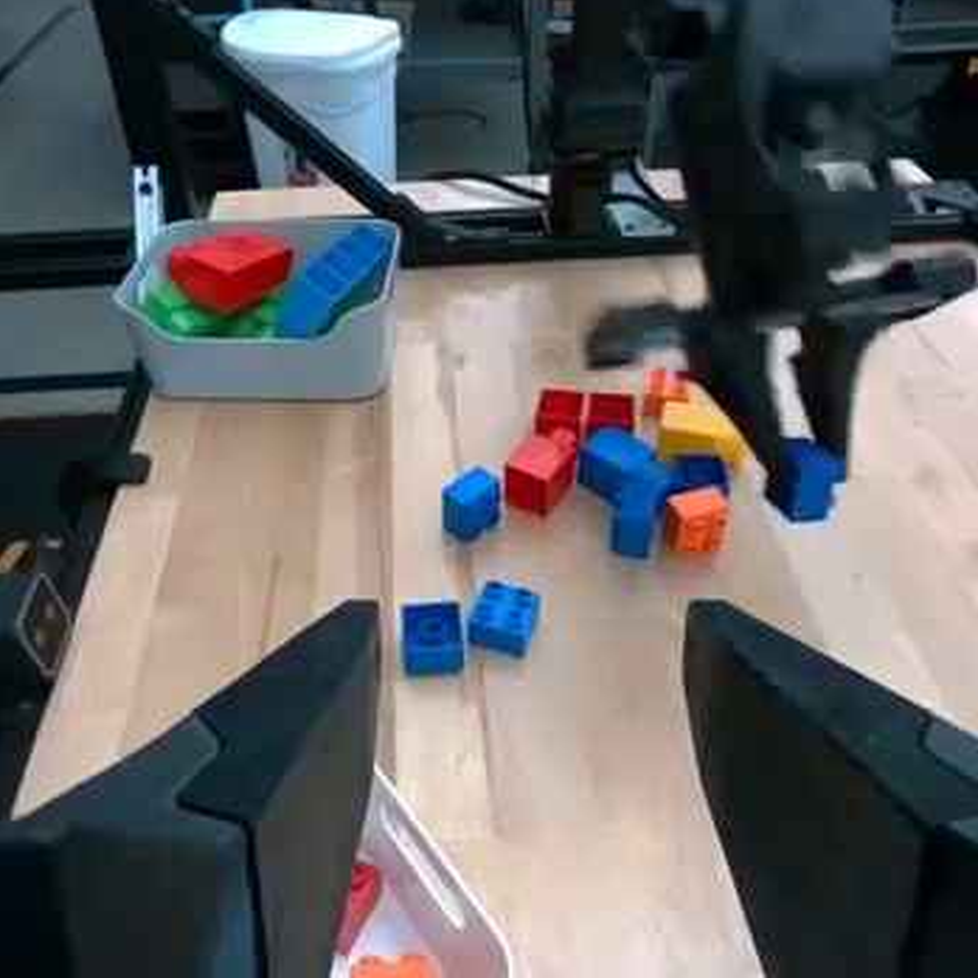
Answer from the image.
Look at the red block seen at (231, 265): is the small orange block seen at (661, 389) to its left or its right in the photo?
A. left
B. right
B
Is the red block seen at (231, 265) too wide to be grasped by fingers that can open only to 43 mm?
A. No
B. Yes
B
